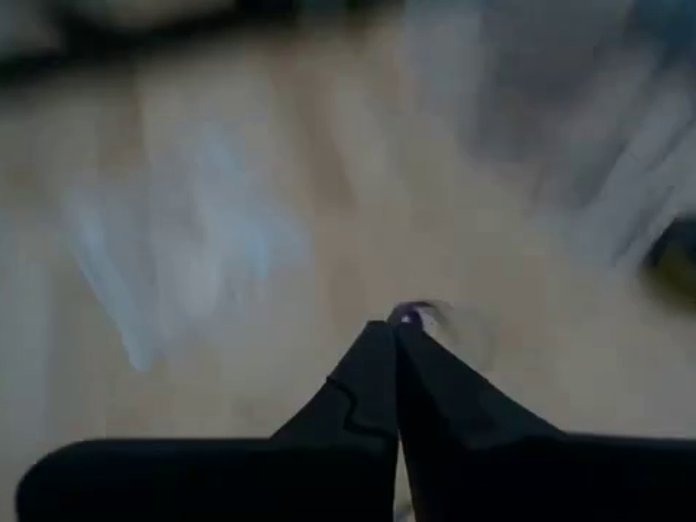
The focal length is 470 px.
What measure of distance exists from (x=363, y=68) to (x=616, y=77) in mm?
240

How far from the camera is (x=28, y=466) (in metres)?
0.294

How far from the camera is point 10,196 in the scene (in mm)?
402

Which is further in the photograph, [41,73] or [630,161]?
[41,73]

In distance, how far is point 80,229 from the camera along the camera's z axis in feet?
1.254

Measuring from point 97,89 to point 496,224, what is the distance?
40.3cm

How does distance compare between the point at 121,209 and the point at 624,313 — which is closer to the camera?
the point at 624,313

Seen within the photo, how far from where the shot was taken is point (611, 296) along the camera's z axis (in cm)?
33.7

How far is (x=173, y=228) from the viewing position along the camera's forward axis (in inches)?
14.90

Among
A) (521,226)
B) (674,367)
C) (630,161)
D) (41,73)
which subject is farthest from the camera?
(41,73)

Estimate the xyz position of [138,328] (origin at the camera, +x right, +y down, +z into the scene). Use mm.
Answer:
(-152, 49, 338)

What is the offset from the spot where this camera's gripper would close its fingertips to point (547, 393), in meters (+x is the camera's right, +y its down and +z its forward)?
(0.120, 0.067, 0.196)

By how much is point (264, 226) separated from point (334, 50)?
0.721ft

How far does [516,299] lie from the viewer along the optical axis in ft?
1.109

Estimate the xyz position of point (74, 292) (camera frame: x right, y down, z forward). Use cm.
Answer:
(-20.8, 2.4, 35.4)

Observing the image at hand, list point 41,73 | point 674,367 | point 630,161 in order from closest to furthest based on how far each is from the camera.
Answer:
point 674,367, point 630,161, point 41,73

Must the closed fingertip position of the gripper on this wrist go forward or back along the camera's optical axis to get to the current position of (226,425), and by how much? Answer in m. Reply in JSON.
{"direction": "forward", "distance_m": 0.193}

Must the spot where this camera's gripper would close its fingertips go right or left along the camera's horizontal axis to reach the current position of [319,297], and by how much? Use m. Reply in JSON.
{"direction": "left", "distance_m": 0.030}

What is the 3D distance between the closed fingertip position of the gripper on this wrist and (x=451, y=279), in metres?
0.248

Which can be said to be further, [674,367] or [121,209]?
[121,209]

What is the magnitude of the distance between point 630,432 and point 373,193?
0.800 feet

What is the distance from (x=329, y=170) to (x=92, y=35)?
11.90 inches

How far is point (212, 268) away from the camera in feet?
1.178

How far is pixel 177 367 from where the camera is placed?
1.057 feet

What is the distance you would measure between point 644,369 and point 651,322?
0.117 feet

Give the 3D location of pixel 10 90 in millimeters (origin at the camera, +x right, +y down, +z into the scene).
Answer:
(-341, -172, 468)

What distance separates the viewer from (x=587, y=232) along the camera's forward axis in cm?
36.3
